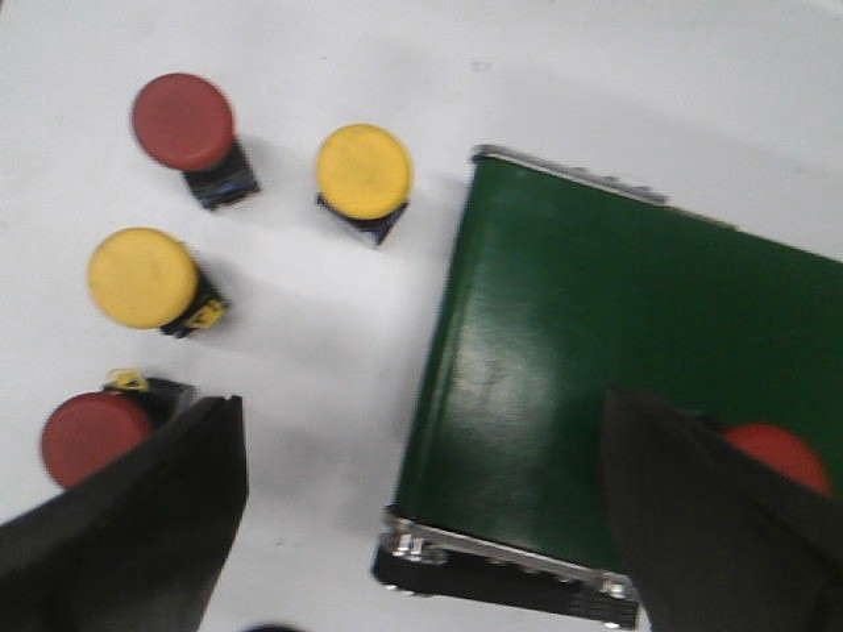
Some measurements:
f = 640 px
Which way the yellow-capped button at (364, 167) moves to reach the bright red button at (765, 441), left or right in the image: right.
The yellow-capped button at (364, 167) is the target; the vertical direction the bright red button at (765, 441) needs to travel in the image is up.
